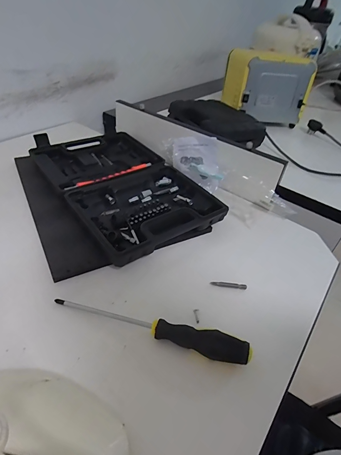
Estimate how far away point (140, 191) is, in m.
0.50
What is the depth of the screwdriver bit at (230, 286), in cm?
38.4
